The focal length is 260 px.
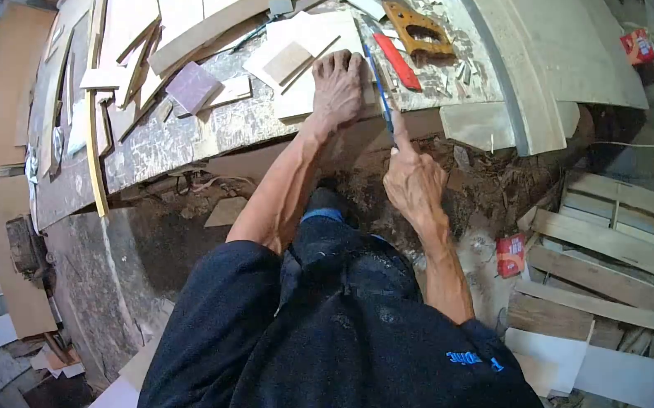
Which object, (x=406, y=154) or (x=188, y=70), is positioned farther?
(x=188, y=70)

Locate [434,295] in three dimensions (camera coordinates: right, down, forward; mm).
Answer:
(151, 129, 318)

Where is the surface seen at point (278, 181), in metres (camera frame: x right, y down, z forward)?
(-0.060, -0.027, 0.311)

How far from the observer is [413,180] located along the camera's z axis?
31.0 cm

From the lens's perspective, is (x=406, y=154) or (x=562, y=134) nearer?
(x=406, y=154)

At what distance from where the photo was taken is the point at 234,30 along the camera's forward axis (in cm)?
40.5

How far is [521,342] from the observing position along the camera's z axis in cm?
112.4

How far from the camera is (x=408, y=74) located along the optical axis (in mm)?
416

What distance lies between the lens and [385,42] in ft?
1.322

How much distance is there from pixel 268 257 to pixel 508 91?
1.858 ft

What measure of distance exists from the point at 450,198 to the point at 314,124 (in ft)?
3.879

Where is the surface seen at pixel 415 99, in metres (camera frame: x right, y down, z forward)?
(0.168, -0.199, 0.433)

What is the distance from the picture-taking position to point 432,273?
0.316 m

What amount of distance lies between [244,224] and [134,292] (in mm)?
1990

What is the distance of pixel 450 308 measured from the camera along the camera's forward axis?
0.304 m

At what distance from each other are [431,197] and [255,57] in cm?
39.2

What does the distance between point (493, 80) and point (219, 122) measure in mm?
584

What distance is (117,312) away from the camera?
155.2 cm

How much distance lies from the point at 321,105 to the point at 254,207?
191mm

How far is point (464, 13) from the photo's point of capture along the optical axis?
41.7 cm
